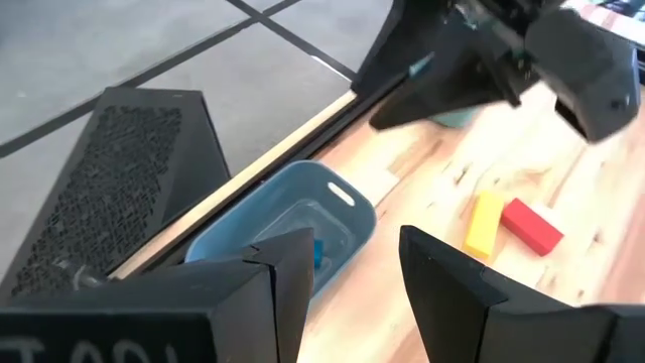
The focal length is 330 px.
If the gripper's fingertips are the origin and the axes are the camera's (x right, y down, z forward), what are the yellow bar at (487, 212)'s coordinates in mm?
(166, 11, 245)
